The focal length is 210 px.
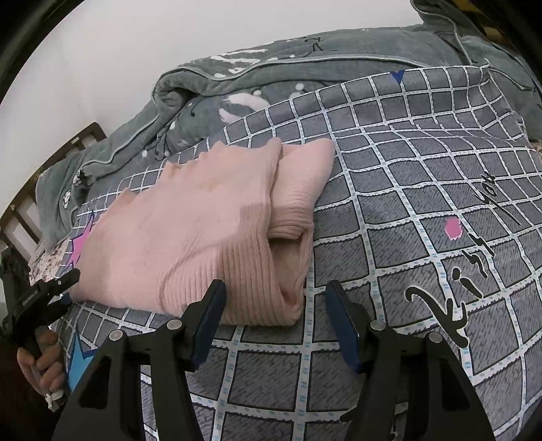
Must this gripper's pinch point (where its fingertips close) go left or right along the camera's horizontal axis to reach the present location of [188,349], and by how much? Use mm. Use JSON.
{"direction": "left", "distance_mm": 34}

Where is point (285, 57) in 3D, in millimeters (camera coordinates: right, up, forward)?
(19, 309, 278)

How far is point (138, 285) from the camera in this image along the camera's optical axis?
0.434 feet

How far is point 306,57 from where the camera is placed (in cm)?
26.3

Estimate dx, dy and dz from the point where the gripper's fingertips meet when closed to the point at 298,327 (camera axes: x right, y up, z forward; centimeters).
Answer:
(1.2, -1.7, -2.2)

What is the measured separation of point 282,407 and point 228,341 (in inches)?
2.10

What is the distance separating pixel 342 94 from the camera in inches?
9.60

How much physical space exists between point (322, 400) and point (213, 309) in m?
0.07

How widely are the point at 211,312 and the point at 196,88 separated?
0.43m

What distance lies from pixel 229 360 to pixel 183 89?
488mm

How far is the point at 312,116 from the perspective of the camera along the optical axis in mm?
278

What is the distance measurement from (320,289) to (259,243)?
4.5cm

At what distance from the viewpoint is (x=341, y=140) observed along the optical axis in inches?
9.30

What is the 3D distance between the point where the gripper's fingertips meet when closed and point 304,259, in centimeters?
2.6

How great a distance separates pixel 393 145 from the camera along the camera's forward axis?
194 mm

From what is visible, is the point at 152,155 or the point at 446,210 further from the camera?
the point at 152,155

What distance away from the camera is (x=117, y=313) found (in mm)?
153

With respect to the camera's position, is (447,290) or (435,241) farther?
(435,241)

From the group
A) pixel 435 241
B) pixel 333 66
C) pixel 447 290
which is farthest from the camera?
pixel 333 66

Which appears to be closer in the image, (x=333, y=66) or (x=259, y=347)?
(x=259, y=347)

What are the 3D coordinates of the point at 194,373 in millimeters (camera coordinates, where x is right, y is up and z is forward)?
(-49, -88, 100)

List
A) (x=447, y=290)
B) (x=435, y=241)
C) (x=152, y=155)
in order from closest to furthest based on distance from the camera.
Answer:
(x=447, y=290)
(x=435, y=241)
(x=152, y=155)

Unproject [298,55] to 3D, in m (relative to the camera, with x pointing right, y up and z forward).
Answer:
(0.041, 0.309, 0.271)

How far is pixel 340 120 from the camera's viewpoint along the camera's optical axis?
26.3 centimetres

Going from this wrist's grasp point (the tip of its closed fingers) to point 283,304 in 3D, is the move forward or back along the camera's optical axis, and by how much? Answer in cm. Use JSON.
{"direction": "back", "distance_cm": 2.0}

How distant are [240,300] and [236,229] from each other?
0.152 feet

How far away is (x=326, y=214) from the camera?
0.537ft
